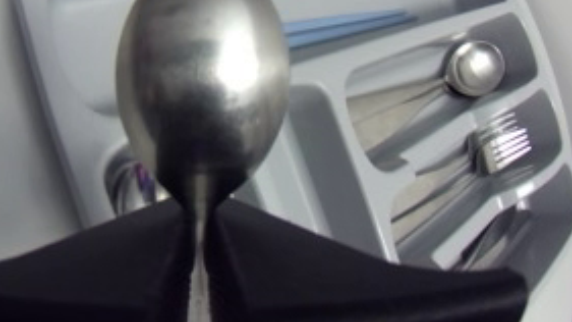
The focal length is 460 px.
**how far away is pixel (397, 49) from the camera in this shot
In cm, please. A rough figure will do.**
24

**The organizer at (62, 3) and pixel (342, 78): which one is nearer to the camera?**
organizer at (62, 3)

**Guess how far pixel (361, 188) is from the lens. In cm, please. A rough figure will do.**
22

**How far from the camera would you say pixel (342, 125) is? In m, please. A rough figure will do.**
0.22

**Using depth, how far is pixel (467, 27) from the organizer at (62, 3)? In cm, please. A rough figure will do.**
25

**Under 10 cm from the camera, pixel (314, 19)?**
No

